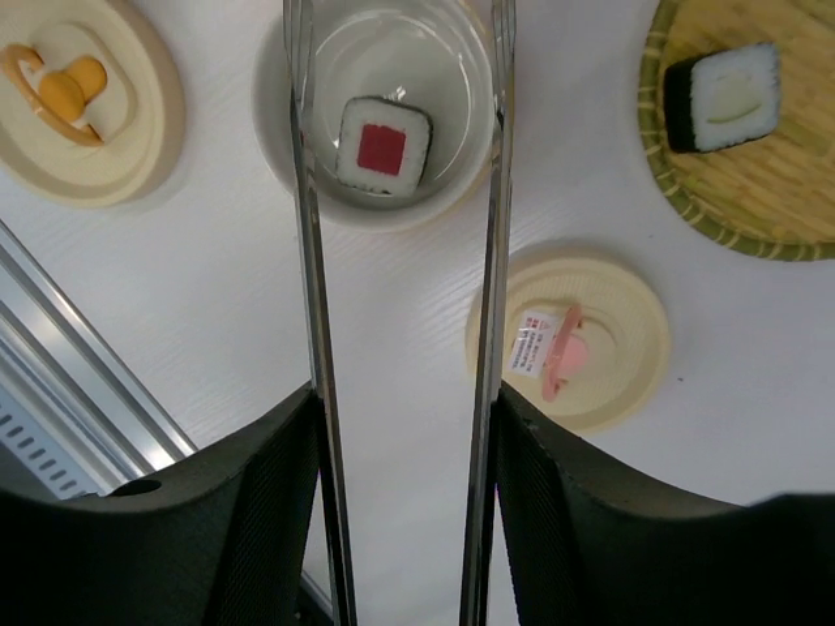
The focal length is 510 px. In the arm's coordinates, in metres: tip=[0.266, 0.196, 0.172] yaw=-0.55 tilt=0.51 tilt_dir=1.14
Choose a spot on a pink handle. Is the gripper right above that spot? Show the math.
Pink handle: at (552, 381)
Going straight down, the gripper lands at: (426, 255)
Error right in the picture ~ 0.076 m
Error up in the picture ~ -0.068 m
Picture right, in the arm's axes = (cos(yaw), sin(yaw)) = (cos(-0.55), sin(-0.55)) = (0.853, -0.523)
Picture up, in the arm's axes = (-sin(yaw), cos(yaw)) = (0.523, 0.853)
Move = error right * picture right + error up * picture up = 0.076 * (0.853, -0.523) + (-0.068) * (0.523, 0.853) = (0.029, -0.098) m
Target = tip + move = (0.266, 0.196) + (0.029, -0.098) = (0.295, 0.098) m
Length of the move = sqrt(0.029**2 + (-0.098)**2) = 0.102 m
Lined up (within 0.02 m)? 0.102 >= 0.02, so no
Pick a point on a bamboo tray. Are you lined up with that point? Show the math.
Bamboo tray: at (761, 196)
Going straight down, the gripper lands at: (426, 255)
Error right in the picture ~ 0.170 m
Error up in the picture ~ 0.040 m
Picture right, in the arm's axes = (cos(yaw), sin(yaw)) = (cos(-0.55), sin(-0.55)) = (0.853, -0.523)
Picture up, in the arm's axes = (-sin(yaw), cos(yaw)) = (0.523, 0.853)
Move = error right * picture right + error up * picture up = 0.170 * (0.853, -0.523) + 0.040 * (0.523, 0.853) = (0.166, -0.055) m
Target = tip + move = (0.266, 0.196) + (0.166, -0.055) = (0.432, 0.141) m
Length of the move = sqrt(0.166**2 + (-0.055)**2) = 0.175 m
Lined up (within 0.02 m)? 0.175 >= 0.02, so no
